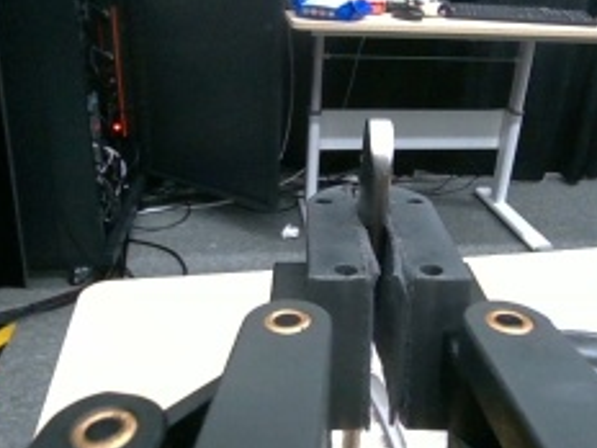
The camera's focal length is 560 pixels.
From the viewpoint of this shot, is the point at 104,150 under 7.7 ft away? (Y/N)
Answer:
Y
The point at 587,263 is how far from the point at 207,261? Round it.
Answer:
4 ft
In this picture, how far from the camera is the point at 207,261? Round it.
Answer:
6 ft
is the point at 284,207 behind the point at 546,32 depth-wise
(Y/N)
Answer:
Y
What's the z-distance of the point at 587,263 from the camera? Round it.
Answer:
2 ft
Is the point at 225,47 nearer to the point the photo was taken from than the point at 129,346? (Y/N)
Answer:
N
